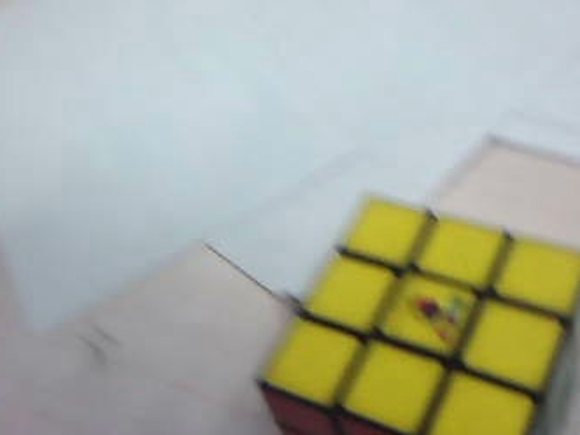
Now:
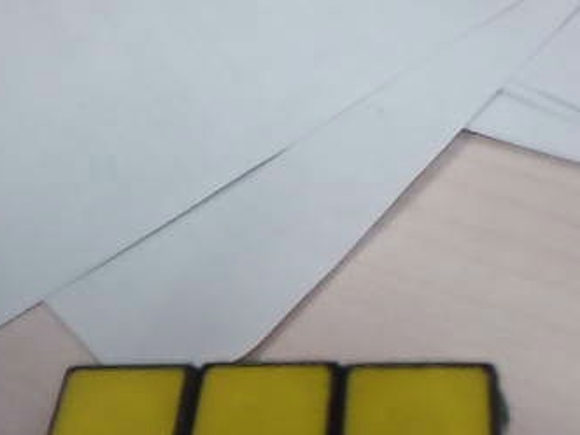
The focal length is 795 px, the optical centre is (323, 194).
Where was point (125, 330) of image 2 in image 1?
[267, 259]
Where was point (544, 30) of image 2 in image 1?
[540, 77]
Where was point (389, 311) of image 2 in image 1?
hidden
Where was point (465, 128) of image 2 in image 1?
[490, 137]
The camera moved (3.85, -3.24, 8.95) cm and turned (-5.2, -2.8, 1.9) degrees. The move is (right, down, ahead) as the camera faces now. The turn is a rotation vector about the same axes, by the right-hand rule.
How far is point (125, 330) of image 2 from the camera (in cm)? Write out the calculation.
In image 1: (267, 259)
Lens distortion: small
Without the rotation = (267, 259) rotated by (5.2, 2.8, -1.9) degrees = (307, 188)
Parallax in x = 307 - 125 = 182 px
Pixels from centre = 307 - 323 = -16 px
Depth = (focal length × move right - pixels from centre × move ahead) / parallax = (795 × 3.85 - (-16) × 8.95) / 182 = (3060.75 - (-143.2)) / 182 = 3203.95 / 182 = 17.6 cm
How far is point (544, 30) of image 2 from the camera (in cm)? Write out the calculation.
In image 1: (540, 77)
Lens distortion: small
Without the rotation = (540, 77) rotated by (5.2, 2.8, -1.9) degrees = (581, -8)
Parallax in y = -8 - 30 = -38 px
Pixels from centre = -8 - 194 = -202 px
Depth = (focal length × move down - pixels from centre × move ahead) / parallax = (795 × (-3.24) - (-202) × 8.95) / (-38) = (-2575.8 - (-1807.9)) / (-38) = -767.9 / (-38) = 20.2 cm
